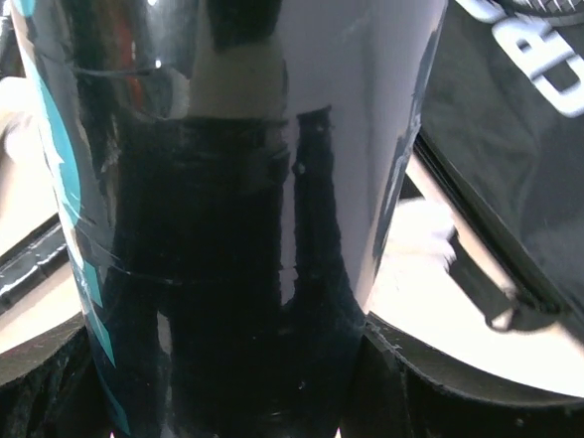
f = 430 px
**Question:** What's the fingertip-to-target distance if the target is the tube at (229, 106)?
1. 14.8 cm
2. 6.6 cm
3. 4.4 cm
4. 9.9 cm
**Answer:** 4.

